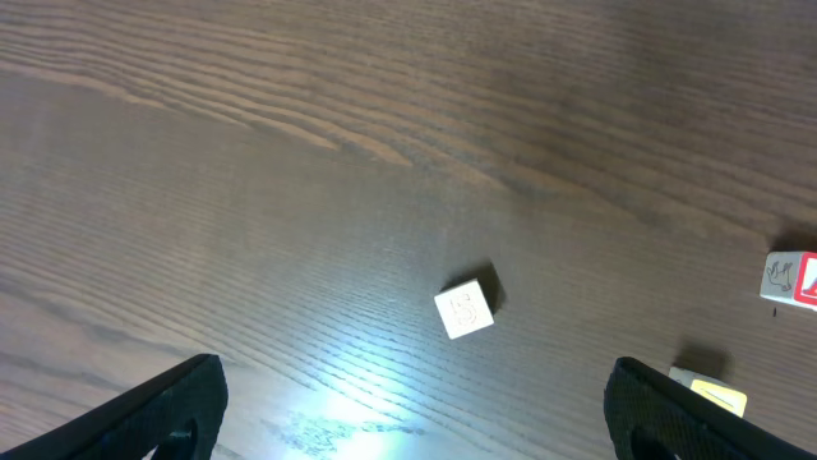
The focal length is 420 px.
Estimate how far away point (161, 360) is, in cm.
33.7
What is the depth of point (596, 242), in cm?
28.8
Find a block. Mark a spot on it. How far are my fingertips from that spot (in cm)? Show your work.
Where the fingertips would meet: pixel (407, 377), depth ≈ 9.5 cm
Block: pixel (461, 302), depth ≈ 27.1 cm
Ahead = object depth - fingertip depth = 27.1 - 9.5 = 17.6 cm
Right of the fingertips ≈ 3.3 cm
Down from the fingertips ≈ 1.3 cm
Total distance = √(ahead² + right² + down²) = √(17.6² + 3.3² + 1.3²) = 18.0 cm
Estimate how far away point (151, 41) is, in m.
0.36
